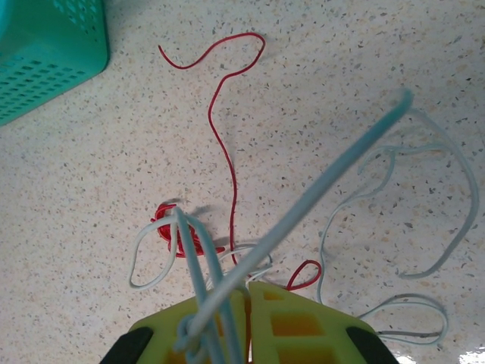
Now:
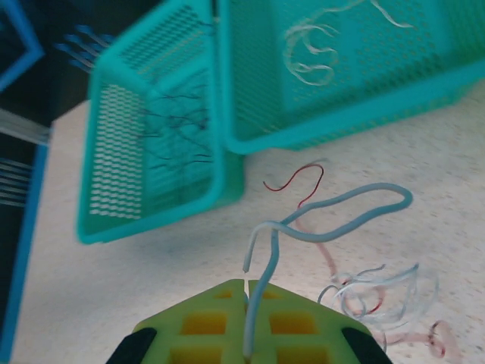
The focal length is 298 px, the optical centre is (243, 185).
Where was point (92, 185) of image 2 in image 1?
out of view
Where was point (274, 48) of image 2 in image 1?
out of view
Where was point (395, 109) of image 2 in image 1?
out of view
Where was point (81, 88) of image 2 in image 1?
out of view
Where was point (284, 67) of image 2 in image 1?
out of view
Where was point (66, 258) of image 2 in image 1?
out of view
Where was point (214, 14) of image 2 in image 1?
out of view
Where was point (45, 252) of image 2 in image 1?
out of view
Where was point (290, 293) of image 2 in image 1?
on the gripper
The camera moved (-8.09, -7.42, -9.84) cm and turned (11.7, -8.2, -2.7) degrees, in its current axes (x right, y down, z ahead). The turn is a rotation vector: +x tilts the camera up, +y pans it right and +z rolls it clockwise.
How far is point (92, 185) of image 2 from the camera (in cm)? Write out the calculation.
Same point in image 1: out of view, so can't triangulate
Depth ≈ 45.2 cm
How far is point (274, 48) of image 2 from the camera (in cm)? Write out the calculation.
Same point in image 1: out of view, so can't triangulate
Depth ≈ 43.7 cm
